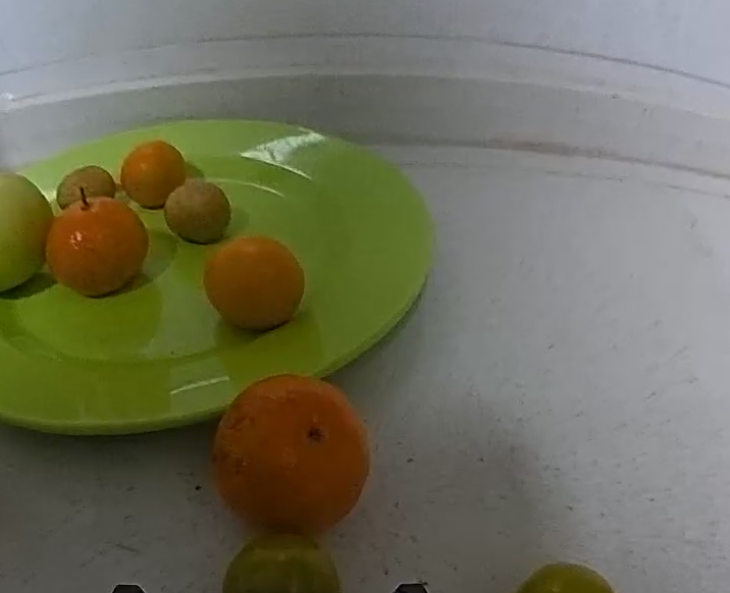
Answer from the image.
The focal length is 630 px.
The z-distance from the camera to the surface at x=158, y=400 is eighteen centimetres.
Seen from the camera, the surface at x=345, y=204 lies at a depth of twenty-eight centimetres.
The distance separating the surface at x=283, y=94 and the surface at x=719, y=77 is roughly twenty-eight centimetres.
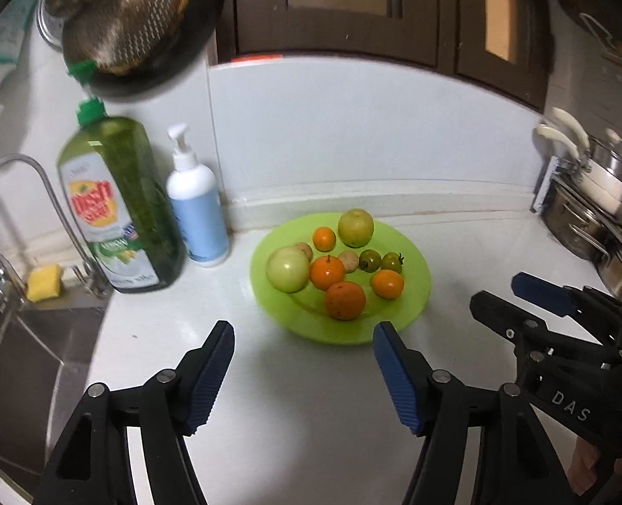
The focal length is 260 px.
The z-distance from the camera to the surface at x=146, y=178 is twenty-three centimetres.
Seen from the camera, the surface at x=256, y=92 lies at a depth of twenty-eight centimetres.
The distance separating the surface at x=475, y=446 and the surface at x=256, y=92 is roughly forty-six centimetres.
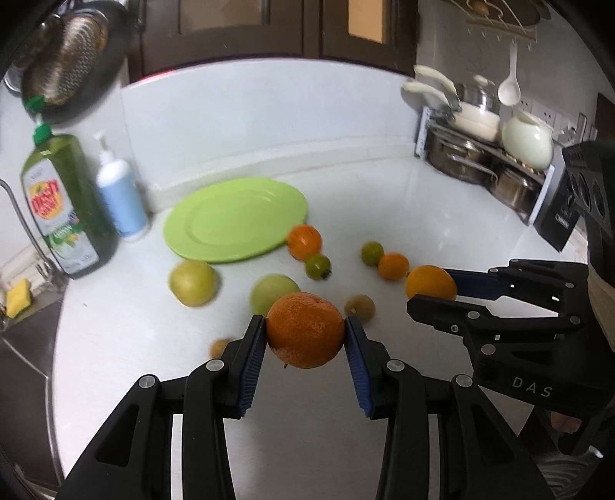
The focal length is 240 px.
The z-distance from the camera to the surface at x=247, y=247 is twenty-eight centimetres.
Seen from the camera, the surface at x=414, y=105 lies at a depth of fifty-one centimetres.
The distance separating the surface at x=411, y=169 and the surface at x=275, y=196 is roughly thirty-nine centimetres.
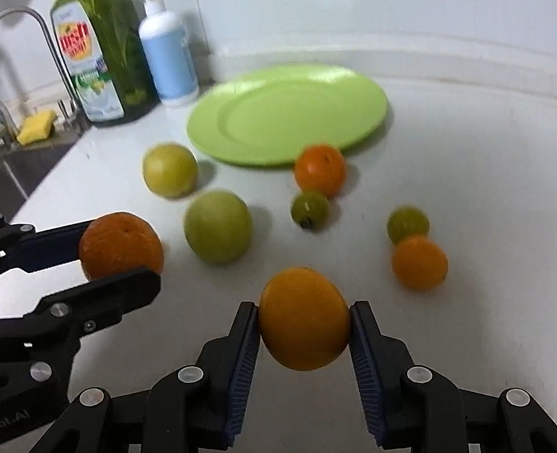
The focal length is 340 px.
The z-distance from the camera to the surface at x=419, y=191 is twenty-six centimetres.
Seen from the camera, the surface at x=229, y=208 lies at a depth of twenty-two centimetres.
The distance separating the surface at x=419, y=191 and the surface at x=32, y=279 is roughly thirty-six centimetres.
